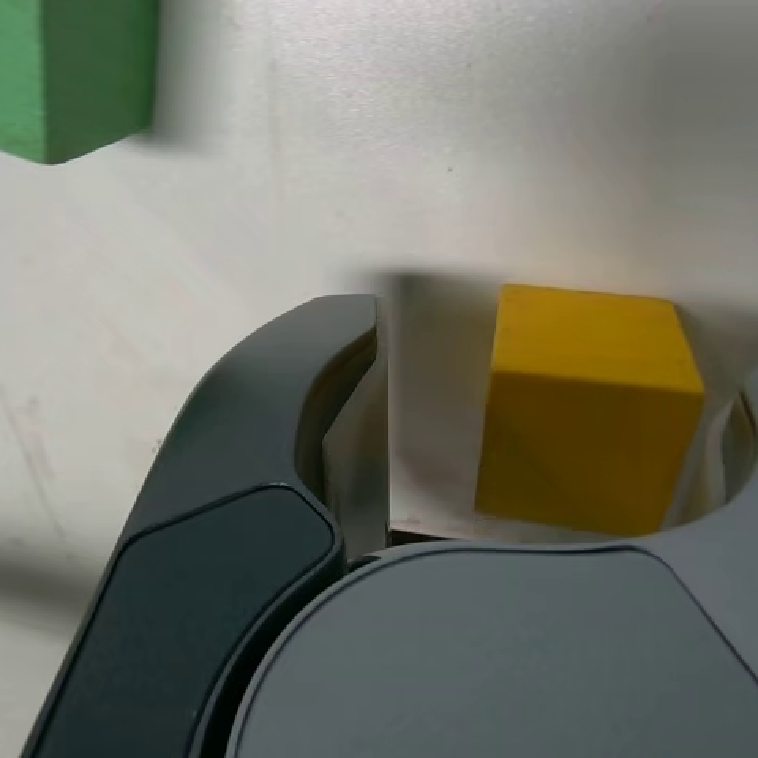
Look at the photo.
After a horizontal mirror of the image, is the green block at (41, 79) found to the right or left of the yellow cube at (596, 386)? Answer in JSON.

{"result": "right"}

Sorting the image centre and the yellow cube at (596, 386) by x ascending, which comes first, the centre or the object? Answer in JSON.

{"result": "the centre"}

